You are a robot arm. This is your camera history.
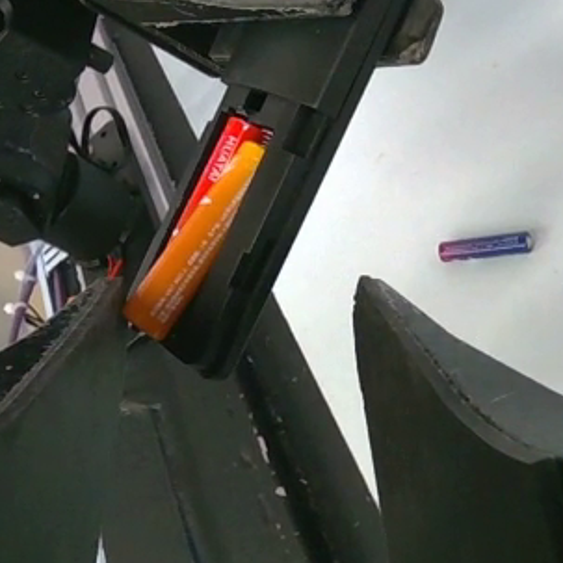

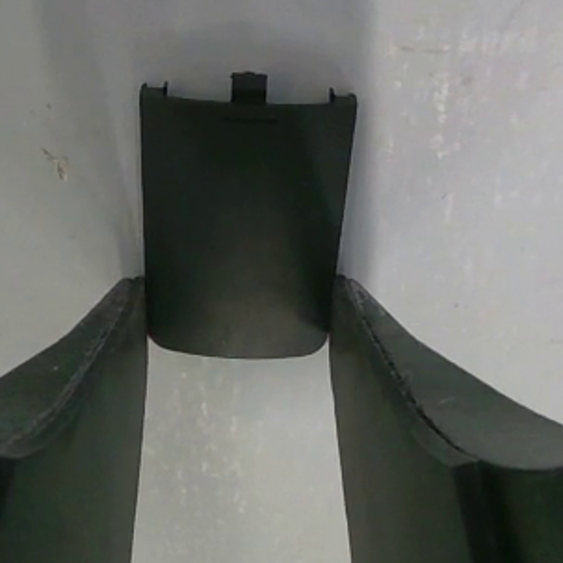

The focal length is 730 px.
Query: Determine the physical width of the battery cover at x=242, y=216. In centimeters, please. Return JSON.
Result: {"estimate_cm": 3.7}
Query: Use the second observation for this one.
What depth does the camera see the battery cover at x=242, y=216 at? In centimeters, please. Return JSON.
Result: {"estimate_cm": 13.3}
